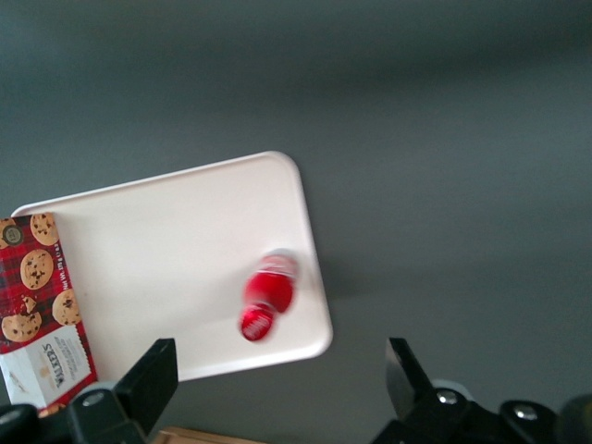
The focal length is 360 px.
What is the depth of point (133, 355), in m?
0.459
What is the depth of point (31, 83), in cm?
42.6
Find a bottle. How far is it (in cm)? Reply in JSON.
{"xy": [268, 293], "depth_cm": 31.2}
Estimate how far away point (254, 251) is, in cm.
44.0
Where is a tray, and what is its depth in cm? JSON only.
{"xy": [163, 250], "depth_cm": 44.3}
